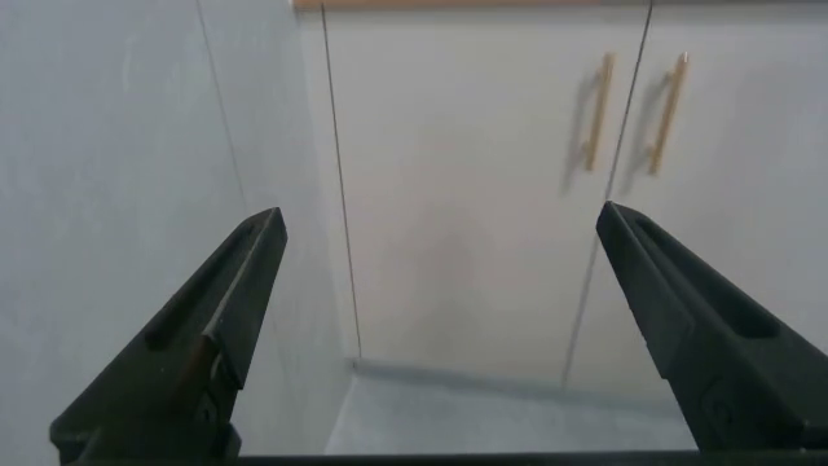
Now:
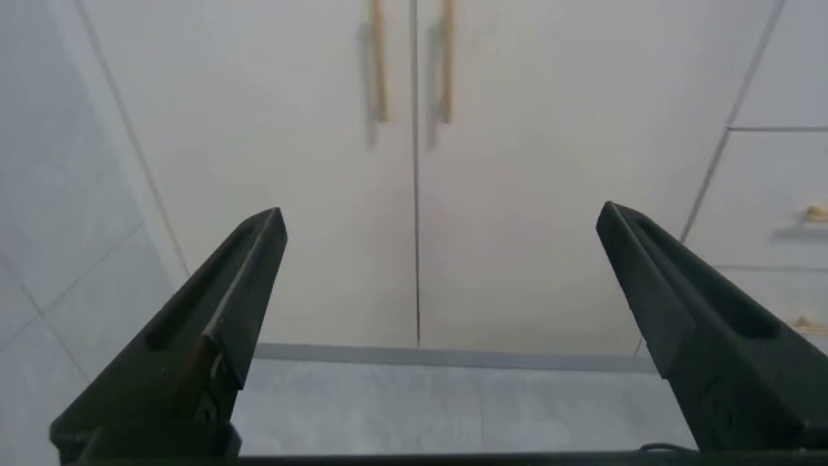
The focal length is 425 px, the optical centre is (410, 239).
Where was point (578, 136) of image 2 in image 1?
[774, 190]
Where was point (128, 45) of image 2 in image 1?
[367, 93]
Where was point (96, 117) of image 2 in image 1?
[321, 152]
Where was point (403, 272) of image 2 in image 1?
[565, 307]
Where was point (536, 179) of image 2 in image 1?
[721, 228]
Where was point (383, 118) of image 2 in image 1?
[589, 167]
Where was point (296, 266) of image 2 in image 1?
[464, 295]
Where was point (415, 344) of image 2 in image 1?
[560, 382]
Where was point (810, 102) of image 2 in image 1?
out of view
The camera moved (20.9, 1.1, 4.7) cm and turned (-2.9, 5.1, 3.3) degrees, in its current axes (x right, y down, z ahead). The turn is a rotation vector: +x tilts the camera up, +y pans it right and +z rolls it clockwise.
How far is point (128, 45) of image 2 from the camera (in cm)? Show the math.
In image 1: (367, 93)
Lens distortion: small
Without the rotation = (367, 93) rotated by (2.9, -5.1, -3.3) degrees = (318, 70)
Disparity in x = 318 - 128 = 190 px
Pixels from centre = 318 - 410 = -92 px
Depth = (focal length * move right - pixels from centre * move ahead) / disparity = (425 * 20.9 - (-92) * 4.7) / 190 = (8882.5 - (-432.4)) / 190 = 9314.9 / 190 = 49.0 cm
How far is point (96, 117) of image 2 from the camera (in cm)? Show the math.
In image 1: (321, 152)
Lens distortion: small
Without the rotation = (321, 152) rotated by (2.9, -5.1, -3.3) degrees = (274, 134)
Disparity in x = 274 - 96 = 178 px
Pixels from centre = 274 - 410 = -136 px
Depth = (focal length * move right - pixels from centre * move ahead) / disparity = (425 * 20.9 - (-136) * 4.7) / 178 = (8882.5 - (-639.2)) / 178 = 9521.7 / 178 = 53.5 cm
